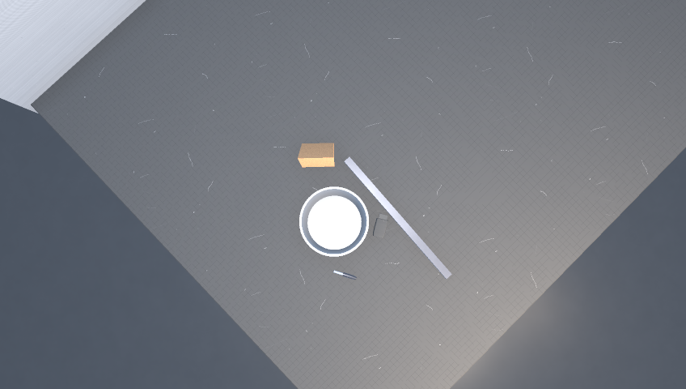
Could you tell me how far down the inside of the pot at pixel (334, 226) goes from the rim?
7.9 centimetres.
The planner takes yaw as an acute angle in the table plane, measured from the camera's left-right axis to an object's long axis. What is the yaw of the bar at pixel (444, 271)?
49°.
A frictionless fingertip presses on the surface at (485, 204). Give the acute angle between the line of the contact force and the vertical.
0°.
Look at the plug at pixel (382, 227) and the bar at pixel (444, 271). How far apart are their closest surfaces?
0.5 centimetres.
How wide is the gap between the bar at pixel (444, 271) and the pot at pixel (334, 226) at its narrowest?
3.2 centimetres.
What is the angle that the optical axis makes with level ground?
85°.
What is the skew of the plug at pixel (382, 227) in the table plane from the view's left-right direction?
75°.
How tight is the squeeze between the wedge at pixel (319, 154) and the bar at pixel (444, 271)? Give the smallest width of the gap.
1.8 centimetres.
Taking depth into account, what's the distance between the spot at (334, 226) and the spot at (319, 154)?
14.8 centimetres.
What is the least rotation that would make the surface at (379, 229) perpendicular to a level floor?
89°.
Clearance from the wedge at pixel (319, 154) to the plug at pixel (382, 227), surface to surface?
12.1 centimetres.
